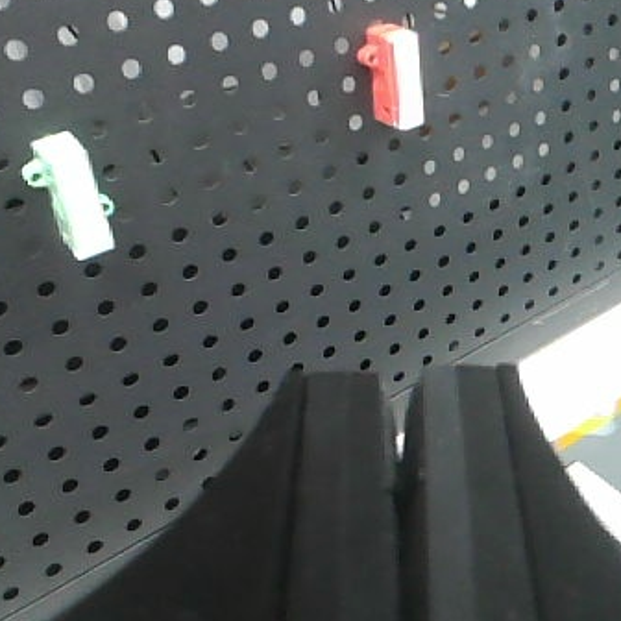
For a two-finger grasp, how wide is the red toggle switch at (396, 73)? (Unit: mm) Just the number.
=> 20
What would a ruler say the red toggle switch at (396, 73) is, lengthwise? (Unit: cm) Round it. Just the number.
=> 4
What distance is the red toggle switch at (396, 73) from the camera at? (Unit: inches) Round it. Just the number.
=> 13
